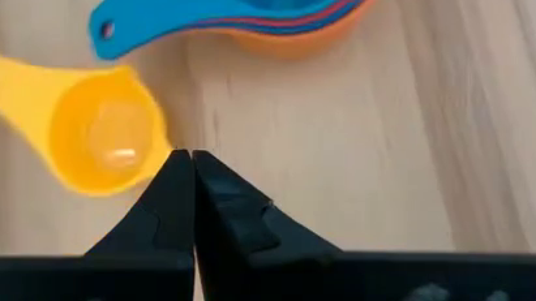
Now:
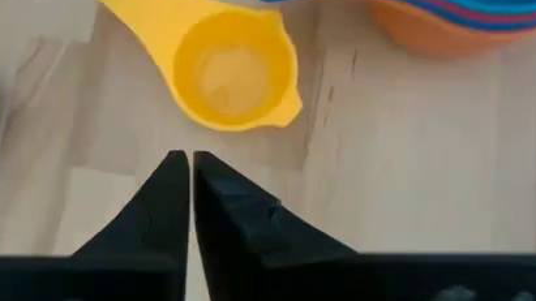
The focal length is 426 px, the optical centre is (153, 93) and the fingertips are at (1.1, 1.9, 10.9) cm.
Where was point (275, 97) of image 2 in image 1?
[147, 148]
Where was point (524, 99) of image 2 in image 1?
[391, 75]
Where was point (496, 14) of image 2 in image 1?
[302, 16]
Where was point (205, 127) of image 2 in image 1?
[90, 196]
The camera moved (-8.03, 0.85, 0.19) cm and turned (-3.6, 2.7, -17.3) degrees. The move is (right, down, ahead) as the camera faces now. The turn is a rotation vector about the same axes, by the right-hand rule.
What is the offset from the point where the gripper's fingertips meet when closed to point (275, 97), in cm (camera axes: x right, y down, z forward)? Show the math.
Same point in image 1: (147, 148)
Lens distortion: small
With the camera's turn undone = (147, 148) rotated by (3.6, -2.7, 17.3) degrees = (115, 114)
Disparity in x = 115 − 275 = -160 px
Pixels from centre = 115 − 153 = -38 px
Depth = (focal length × move right − pixels from centre × move ahead) / disparity = (426 × (-8.03) − (-38) × 0.19) / (-160) = (-3420.78 − (-7.22)) / (-160) = -3413.56 / (-160) = 21.3 cm
Right of the camera = (x − centre x) × depth / focal length = (275 − 153) × 21.3 / 426 = 6.1 cm
Down from the camera = (y − centre y) × depth / focal length = (97 − 93) × 21.3 / 426 = 0.2 cm
From the fingertips = (right, down, depth) − fingertips = (6.1, 0.2, 21.3) − (1.1, 1.9, 10.9) = (5.0, -1.7, 10.4) cm
Between the fingers? no
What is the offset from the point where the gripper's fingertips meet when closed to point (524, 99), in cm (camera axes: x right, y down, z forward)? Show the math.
Same point in image 1: (391, 75)
Lens distortion: small
With the camera's turn undone = (391, 75) rotated by (3.6, -2.7, 17.3) degrees = (364, 116)
Disparity in x = 364 − 524 = -160 px
Pixels from centre = 364 − 153 = 211 px
Depth = (focal length × move right − pixels from centre × move ahead) / disparity = (426 × (-8.03) − 211 × 0.19) / (-160) = (-3420.78 − 40.09) / (-160) = -3460.87 / (-160) = 21.6 cm
Right of the camera ≈ 19.1 cm
Down from the camera ≈ 0.3 cm
From the fingertips = (right, down, depth) − fingertips = (19.1, 0.3, 21.6) − (1.1, 1.9, 10.9) = (18.0, -1.6, 10.7) cm
Between the fingers? no
